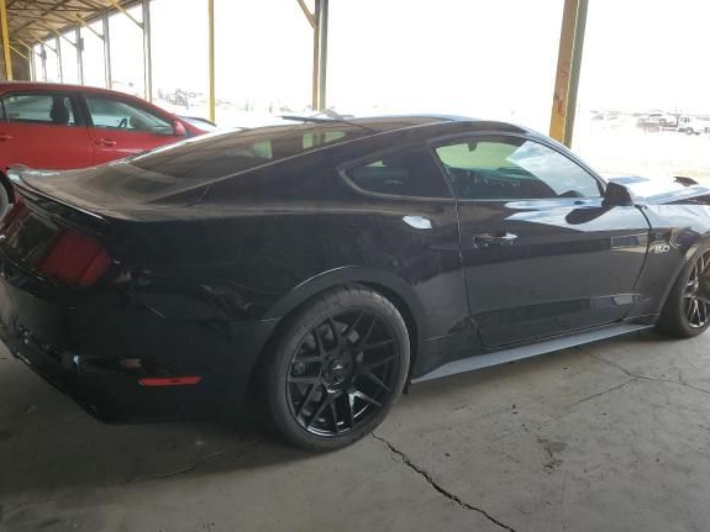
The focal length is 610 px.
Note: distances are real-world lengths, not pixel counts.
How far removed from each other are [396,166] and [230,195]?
2.35ft

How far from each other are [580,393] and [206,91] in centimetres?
1203

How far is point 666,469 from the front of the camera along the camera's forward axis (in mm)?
2357

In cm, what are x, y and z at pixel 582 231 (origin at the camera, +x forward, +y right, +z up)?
(292, 109, 17)

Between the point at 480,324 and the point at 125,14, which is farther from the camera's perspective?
the point at 125,14

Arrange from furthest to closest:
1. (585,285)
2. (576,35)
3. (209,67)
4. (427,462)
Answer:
(209,67) > (576,35) > (585,285) > (427,462)

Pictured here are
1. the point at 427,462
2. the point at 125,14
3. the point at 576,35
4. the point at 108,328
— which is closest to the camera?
the point at 108,328

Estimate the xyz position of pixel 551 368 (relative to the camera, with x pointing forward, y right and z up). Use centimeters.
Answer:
(327, 106, -55)

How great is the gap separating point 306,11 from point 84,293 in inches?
343

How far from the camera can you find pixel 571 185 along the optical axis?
3041 mm

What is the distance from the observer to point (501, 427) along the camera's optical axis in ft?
8.62

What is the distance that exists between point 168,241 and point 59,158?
4.56m

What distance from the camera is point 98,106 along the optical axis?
6.09 m

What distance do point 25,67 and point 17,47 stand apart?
205cm

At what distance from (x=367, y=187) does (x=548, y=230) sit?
0.95m

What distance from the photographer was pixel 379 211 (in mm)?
2334

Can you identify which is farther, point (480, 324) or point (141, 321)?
point (480, 324)

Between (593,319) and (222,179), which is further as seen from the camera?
(593,319)

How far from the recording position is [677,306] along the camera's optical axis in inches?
140

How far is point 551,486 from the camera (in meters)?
2.22

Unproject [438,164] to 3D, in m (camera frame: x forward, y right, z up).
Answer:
(2.58, 0.35, 0.43)

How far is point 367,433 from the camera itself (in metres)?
2.47

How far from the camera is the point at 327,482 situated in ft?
7.20
